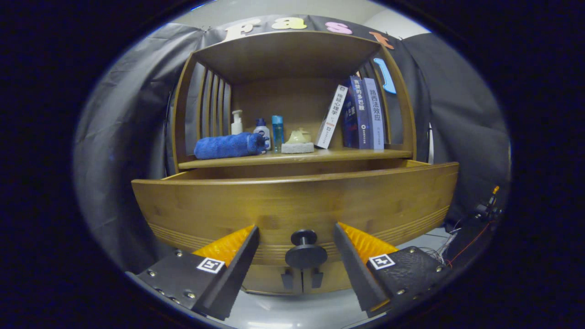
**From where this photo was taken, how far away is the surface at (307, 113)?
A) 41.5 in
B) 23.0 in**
B)

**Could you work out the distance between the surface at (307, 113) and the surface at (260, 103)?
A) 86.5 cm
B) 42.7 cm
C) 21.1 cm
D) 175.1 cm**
C)

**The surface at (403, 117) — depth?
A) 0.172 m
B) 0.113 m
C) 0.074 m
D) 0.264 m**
D)

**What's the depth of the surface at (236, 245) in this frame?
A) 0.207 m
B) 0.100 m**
B)

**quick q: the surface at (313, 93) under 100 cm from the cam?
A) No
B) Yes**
B)

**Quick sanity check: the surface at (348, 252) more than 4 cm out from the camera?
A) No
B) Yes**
B)

